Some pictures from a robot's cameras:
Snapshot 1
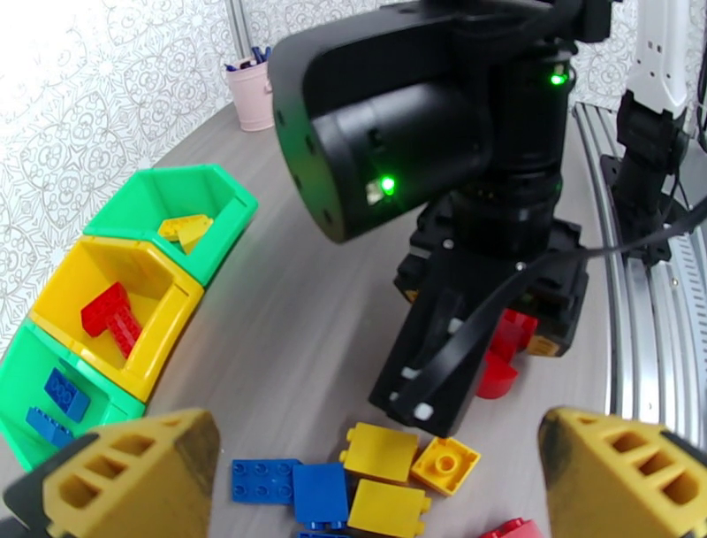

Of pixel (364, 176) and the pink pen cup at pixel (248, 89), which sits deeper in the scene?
the pink pen cup at pixel (248, 89)
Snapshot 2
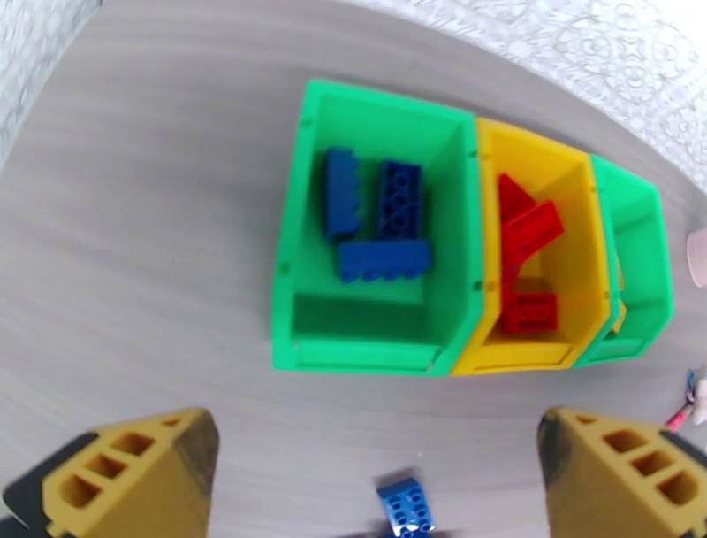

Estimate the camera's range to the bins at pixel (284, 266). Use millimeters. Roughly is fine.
190 millimeters
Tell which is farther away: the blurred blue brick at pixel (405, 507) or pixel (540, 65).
pixel (540, 65)
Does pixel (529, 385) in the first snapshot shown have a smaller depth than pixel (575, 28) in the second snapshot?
yes
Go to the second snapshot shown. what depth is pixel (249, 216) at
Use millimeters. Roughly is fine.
268 millimeters
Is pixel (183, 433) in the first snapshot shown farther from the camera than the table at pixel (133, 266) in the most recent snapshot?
no
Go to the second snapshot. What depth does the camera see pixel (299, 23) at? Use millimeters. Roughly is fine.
322 millimeters
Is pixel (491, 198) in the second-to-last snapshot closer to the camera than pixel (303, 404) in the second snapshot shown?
yes
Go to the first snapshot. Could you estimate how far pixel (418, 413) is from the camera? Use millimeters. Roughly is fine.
149 millimeters
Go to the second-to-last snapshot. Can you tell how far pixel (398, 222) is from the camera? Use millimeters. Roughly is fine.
381 millimeters
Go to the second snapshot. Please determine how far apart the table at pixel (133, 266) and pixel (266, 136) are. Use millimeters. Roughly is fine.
150 millimeters
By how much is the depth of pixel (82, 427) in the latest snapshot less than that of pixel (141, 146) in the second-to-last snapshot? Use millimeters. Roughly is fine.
370 millimeters
